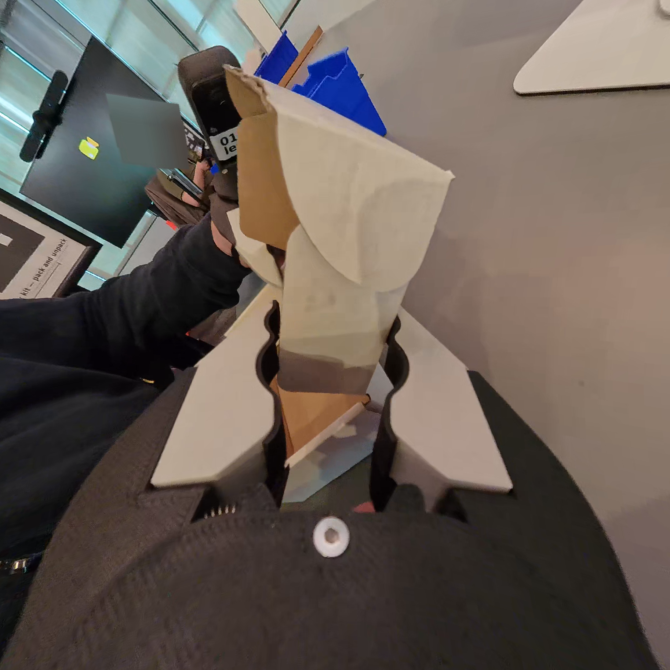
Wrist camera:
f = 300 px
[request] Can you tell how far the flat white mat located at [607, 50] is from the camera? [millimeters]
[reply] Roughly 210 millimeters.
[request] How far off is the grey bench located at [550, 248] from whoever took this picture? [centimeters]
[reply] Estimated at 17.8 centimeters.
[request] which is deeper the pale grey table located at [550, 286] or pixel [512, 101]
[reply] That would be pixel [512, 101].
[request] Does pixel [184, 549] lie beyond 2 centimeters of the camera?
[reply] Yes
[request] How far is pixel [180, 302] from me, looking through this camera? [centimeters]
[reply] Somewhere near 40.7 centimeters.
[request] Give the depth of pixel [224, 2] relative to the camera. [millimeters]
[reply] Estimated at 3535 millimeters.
